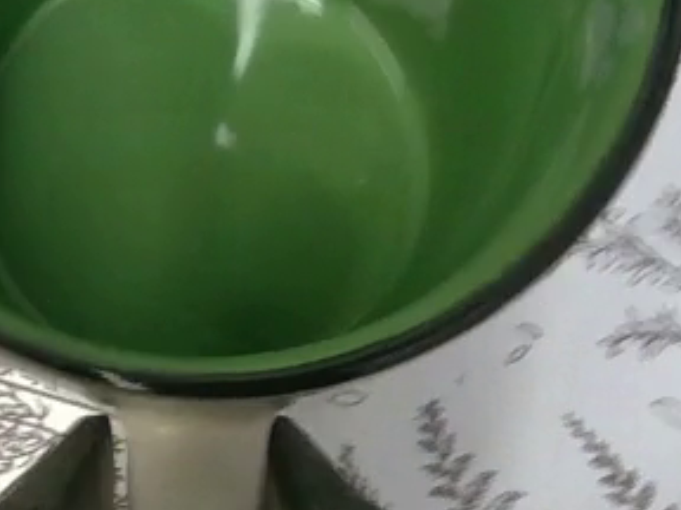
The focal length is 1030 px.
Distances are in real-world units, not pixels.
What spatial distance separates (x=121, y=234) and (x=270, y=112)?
0.099 ft

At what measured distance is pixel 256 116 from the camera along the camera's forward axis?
0.530 feet

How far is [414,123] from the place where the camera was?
0.16 m

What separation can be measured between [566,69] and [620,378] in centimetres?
11.0

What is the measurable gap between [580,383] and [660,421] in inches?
0.71

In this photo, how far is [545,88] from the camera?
0.13 meters

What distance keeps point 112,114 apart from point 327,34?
0.04 meters

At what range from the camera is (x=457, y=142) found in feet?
0.50

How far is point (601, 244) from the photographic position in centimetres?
22.5

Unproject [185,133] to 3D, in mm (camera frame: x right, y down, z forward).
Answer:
(-25, -19, 160)

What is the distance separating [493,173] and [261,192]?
39mm

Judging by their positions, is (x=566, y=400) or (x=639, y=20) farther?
(x=566, y=400)

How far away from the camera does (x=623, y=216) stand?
0.23 metres

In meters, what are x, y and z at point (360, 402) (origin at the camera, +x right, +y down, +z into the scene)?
(0.003, 0.030, 0.210)

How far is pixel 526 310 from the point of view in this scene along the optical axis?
0.22m

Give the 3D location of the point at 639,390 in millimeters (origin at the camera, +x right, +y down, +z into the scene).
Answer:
(60, 28, 220)

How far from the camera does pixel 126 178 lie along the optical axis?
0.518ft

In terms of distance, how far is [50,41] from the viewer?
6.20 inches
